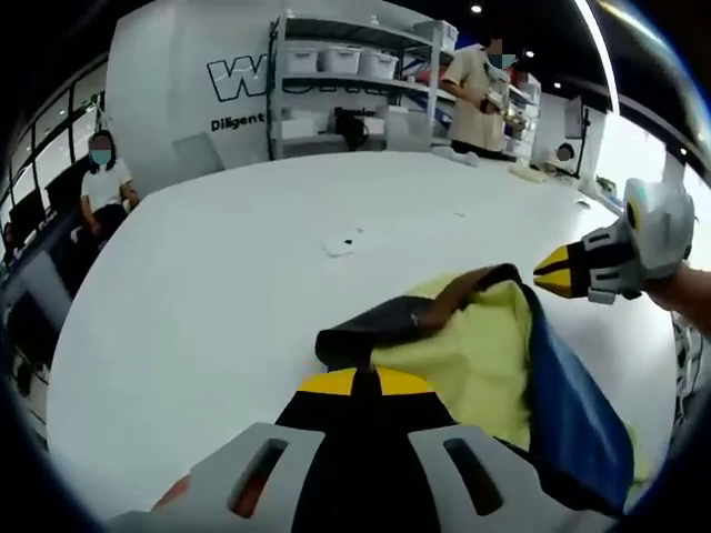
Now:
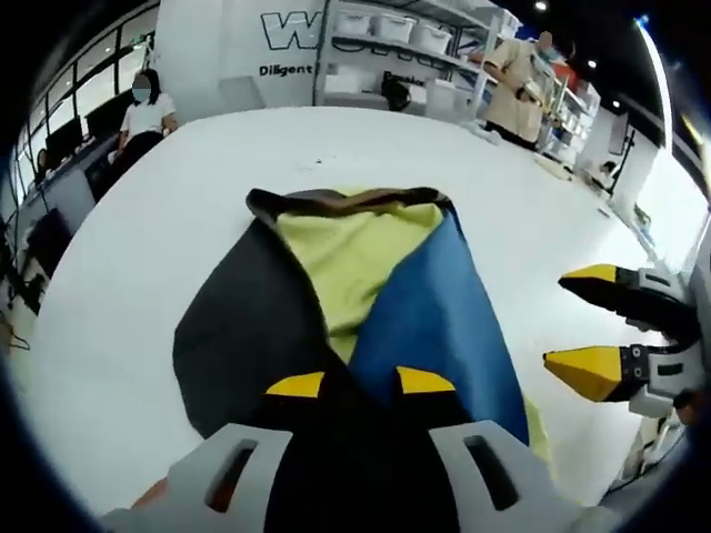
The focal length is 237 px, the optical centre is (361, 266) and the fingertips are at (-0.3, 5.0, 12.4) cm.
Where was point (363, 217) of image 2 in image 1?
[455, 318]
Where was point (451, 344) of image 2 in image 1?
[590, 421]
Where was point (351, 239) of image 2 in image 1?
[462, 355]
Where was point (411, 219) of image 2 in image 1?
[494, 303]
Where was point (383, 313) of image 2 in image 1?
[552, 423]
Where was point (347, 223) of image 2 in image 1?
[448, 336]
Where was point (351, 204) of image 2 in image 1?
[447, 314]
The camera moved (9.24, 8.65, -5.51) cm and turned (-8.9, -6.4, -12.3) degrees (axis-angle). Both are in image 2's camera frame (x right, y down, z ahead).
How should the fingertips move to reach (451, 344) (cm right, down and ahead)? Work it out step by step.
Match in image 1: (590, 421)
Lens distortion: too large to triangulate
Depth ≈ 13.4 cm
Right of the camera ≈ 5.6 cm
Down from the camera ≈ 4.9 cm
Offset = (right, down, depth) - fingertips = (5.6, 4.9, 13.4) - (-0.3, 5.0, 12.4) = (5.9, -0.1, 1.0) cm
Between the fingers? no
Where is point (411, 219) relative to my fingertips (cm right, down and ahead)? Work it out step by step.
Match in image 1: (494, 303)
Lens distortion: too large to triangulate
Depth ≈ 25.3 cm
Right of the camera ≈ 5.6 cm
Down from the camera ≈ -5.2 cm
Offset = (right, down, depth) - fingertips = (5.6, -5.2, 25.3) - (-0.3, 5.0, 12.4) = (5.9, -10.2, 12.9) cm
Between the fingers? no
